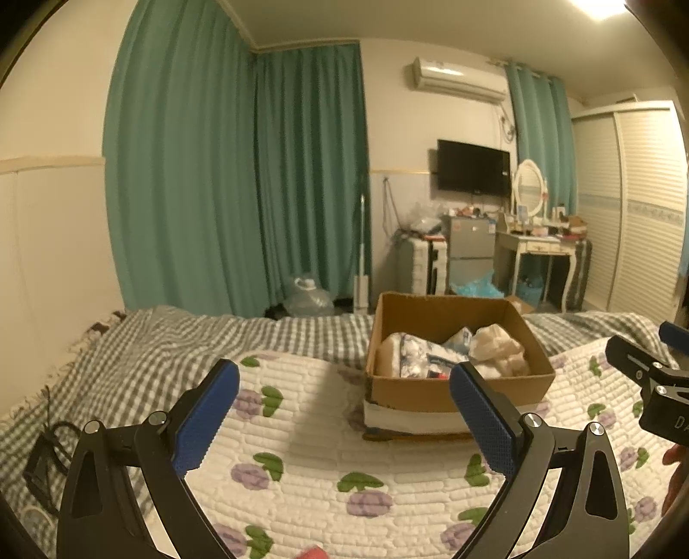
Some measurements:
(1) camera to point column 168, row 454 longer than camera to point column 305, row 195? (yes/no)
Solution: no
(2) Which is the more distant of point column 218, row 457 and point column 194, row 211? Tell me briefly.
Solution: Point column 194, row 211 is further away.
(3) From the camera, how far is point column 157, row 114? (Unit: centimeters) Tell me briefly.
Solution: Its depth is about 69.2 cm.
